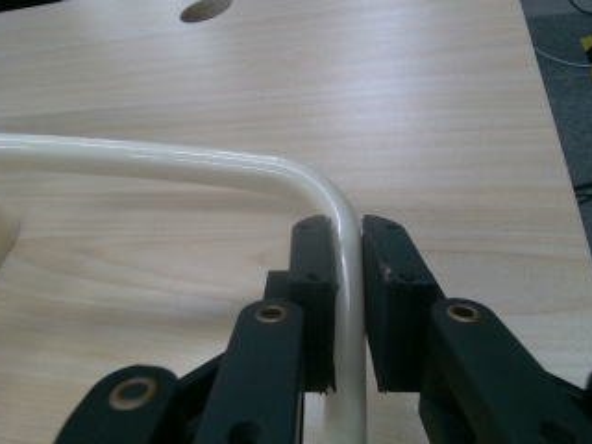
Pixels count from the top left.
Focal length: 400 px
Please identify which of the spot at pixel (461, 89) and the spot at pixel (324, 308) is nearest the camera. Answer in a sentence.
Of the spot at pixel (324, 308) and the spot at pixel (461, 89), the one nearer the lens is the spot at pixel (324, 308).
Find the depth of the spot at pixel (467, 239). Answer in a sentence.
The picture puts the spot at pixel (467, 239) at a depth of 0.158 meters.
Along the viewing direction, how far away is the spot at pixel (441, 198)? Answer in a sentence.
The range from the camera to the spot at pixel (441, 198) is 0.174 meters.
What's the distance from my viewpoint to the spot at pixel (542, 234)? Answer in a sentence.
The z-distance from the camera to the spot at pixel (542, 234) is 0.152 meters.
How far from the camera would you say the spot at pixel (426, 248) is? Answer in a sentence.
In camera coordinates, the spot at pixel (426, 248) has a depth of 0.161 meters.
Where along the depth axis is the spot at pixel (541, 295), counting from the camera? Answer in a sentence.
From the lens, the spot at pixel (541, 295) is about 0.138 meters away.
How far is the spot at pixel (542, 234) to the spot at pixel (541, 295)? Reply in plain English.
Straight-line distance, the spot at pixel (542, 234) to the spot at pixel (541, 295): 0.027 meters.
